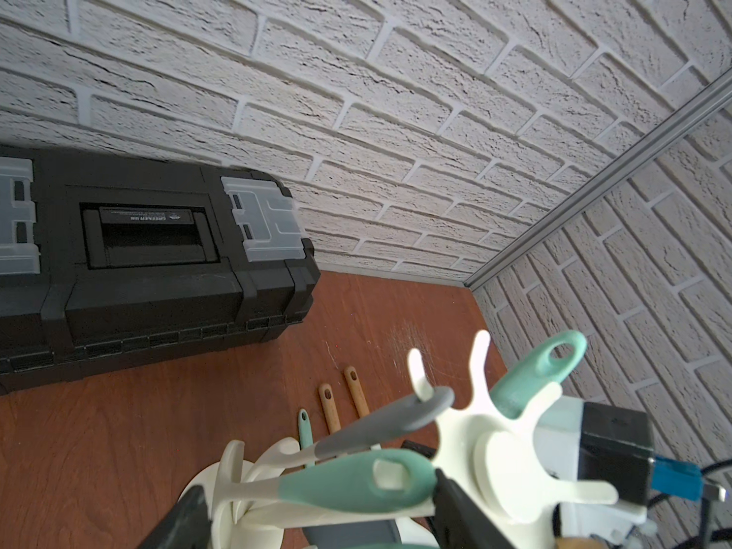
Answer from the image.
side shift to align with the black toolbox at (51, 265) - 0.245 meters to the left
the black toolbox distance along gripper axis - 0.219 meters
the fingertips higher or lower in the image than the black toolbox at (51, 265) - lower
